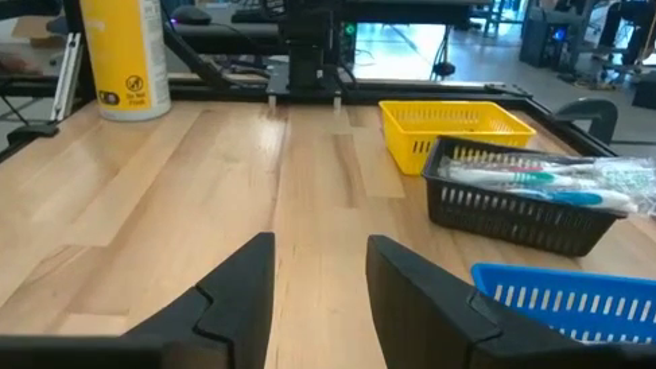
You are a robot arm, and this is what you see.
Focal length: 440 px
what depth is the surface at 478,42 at 5.581 metres.
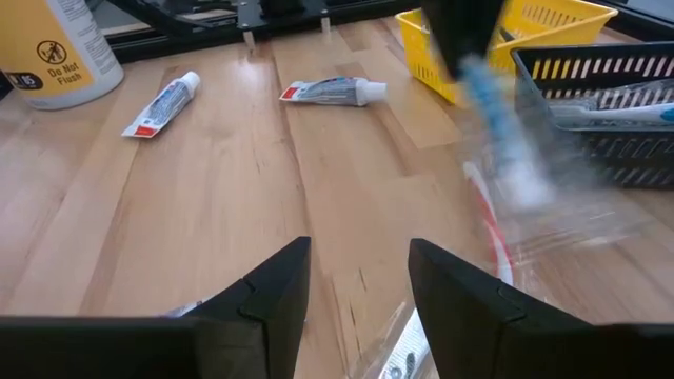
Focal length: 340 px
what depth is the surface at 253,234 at 0.220 metres.
